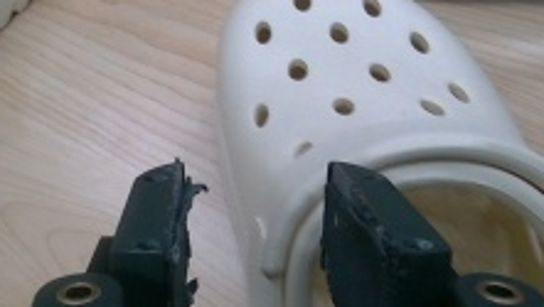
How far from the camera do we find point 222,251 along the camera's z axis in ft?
0.715

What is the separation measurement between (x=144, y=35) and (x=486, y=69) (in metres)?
0.169

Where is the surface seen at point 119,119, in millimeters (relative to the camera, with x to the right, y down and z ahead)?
(-75, -17, 257)

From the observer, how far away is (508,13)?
10.59 inches

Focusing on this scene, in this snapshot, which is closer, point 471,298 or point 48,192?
point 471,298

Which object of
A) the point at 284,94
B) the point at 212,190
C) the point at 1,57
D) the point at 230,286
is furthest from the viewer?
the point at 1,57

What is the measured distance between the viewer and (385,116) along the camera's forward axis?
0.553 feet

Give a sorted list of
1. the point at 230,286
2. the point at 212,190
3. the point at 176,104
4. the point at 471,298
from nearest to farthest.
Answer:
1. the point at 471,298
2. the point at 230,286
3. the point at 212,190
4. the point at 176,104

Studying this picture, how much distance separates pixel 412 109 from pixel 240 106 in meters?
0.055

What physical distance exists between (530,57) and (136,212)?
223mm

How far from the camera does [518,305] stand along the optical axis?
70 millimetres

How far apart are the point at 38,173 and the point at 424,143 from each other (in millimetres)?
191

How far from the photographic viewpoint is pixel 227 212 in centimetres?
22.7

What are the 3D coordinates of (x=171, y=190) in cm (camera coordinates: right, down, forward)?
(-1.8, 0.7, 9.3)

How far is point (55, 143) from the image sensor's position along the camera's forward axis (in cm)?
25.3

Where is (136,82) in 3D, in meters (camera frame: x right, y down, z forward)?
(-0.069, -0.036, 0.268)

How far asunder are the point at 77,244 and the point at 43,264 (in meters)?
0.017

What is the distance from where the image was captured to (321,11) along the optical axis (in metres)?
0.202

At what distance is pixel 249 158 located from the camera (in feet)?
0.561

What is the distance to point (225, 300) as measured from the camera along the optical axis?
0.207 metres

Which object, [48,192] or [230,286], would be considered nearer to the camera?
[230,286]

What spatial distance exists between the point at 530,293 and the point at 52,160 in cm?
22.4

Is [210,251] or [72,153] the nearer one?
[210,251]
